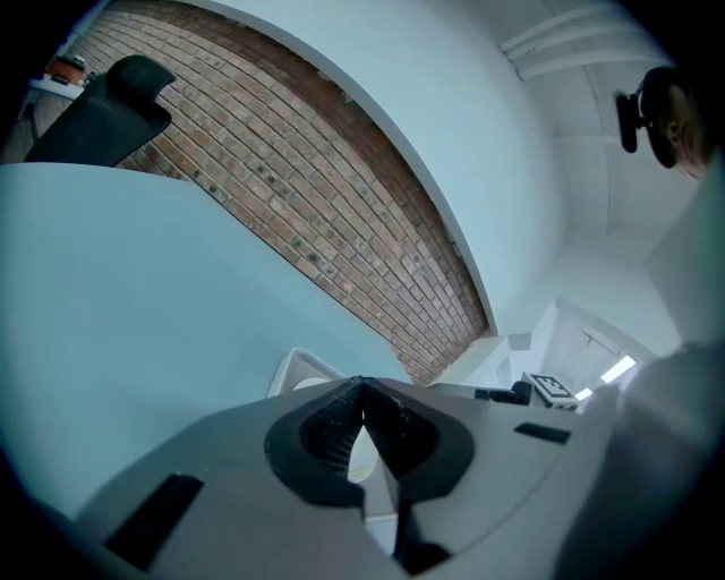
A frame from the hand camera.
Give the pixel coordinates of the brick wall. Answer 'n/a' if you can't see it.
341,228
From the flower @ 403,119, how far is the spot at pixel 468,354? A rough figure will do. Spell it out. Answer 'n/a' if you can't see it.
n/a
